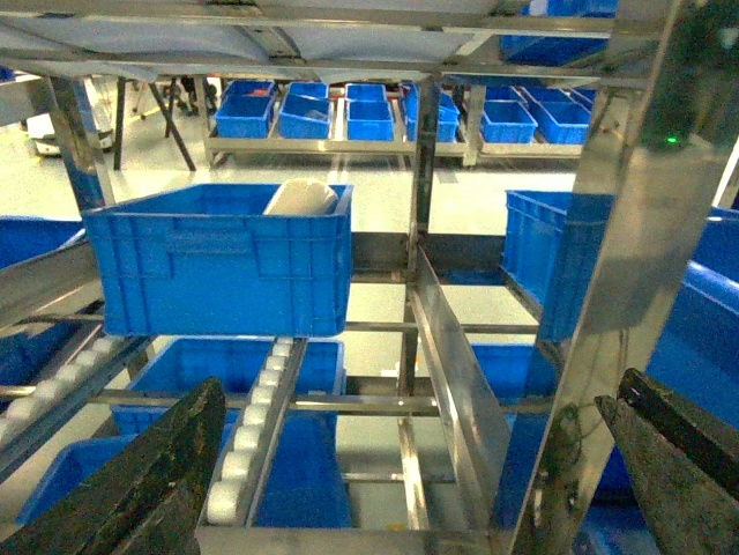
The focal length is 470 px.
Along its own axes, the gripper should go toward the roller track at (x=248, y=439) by 0.126 m to the left and 0.262 m down.
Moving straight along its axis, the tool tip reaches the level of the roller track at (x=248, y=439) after 0.222 m.
